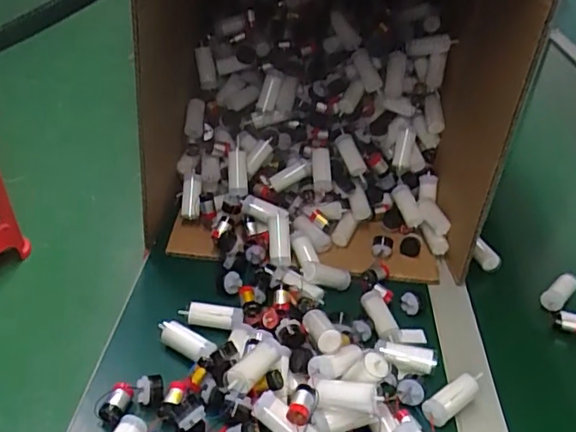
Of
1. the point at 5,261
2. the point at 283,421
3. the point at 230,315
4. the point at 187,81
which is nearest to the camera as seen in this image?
the point at 283,421

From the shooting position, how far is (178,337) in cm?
47.0

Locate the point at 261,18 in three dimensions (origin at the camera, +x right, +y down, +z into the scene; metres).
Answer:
(-0.031, -0.235, 0.661)

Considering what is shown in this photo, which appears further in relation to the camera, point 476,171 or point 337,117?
point 337,117

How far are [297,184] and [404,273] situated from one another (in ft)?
0.496

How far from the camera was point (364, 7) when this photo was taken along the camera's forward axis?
729mm

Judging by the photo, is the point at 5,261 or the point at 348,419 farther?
the point at 5,261

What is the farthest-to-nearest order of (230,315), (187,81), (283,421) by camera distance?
(187,81), (230,315), (283,421)

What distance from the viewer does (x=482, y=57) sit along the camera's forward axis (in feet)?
1.867

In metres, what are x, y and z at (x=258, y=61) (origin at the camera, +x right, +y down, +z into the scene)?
(-0.035, -0.183, 0.657)

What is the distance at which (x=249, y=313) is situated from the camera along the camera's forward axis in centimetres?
49.0

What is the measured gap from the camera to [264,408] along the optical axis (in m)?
0.386

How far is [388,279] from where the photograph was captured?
1.922 ft

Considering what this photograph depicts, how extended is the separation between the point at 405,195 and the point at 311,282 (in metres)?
0.181

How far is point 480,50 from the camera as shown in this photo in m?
0.576

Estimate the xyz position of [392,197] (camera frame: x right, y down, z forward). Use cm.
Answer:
(12.4, -2.2, 66.8)

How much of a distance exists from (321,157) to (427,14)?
0.215 m

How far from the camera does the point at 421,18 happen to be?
668 millimetres

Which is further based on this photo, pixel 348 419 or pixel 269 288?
pixel 269 288

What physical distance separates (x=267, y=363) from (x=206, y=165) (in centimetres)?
27.5

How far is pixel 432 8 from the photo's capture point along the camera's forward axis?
2.193 ft

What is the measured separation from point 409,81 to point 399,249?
207 mm

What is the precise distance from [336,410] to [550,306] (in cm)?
29.8
